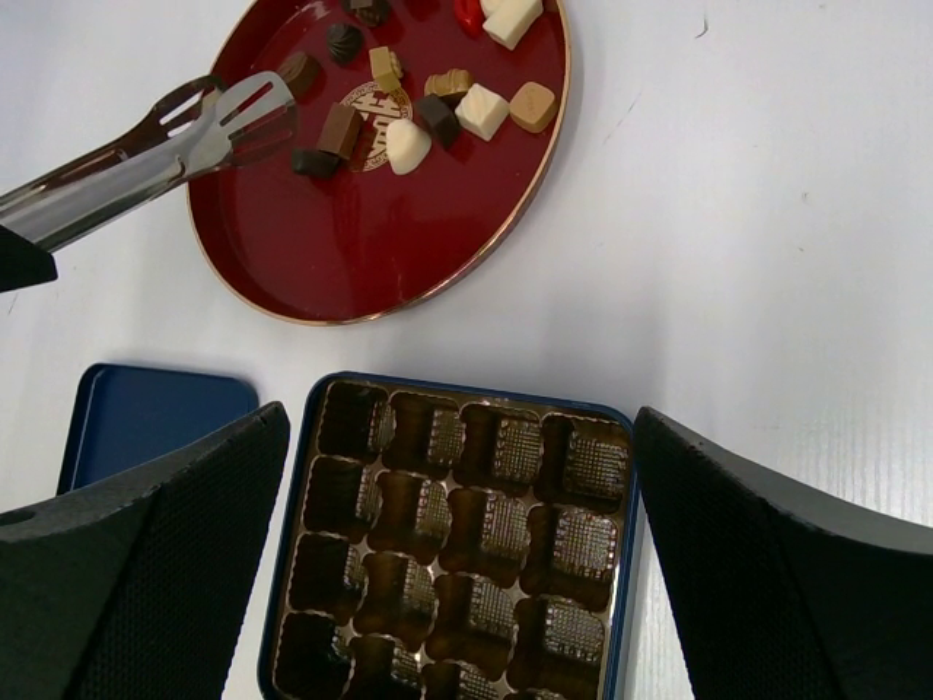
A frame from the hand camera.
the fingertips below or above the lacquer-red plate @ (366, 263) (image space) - below
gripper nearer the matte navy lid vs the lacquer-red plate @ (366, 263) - the lacquer-red plate
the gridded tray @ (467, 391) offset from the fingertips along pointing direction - 86 mm
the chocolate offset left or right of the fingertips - 40 mm to the left
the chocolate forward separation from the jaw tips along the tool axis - 259 mm
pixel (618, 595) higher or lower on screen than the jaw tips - lower
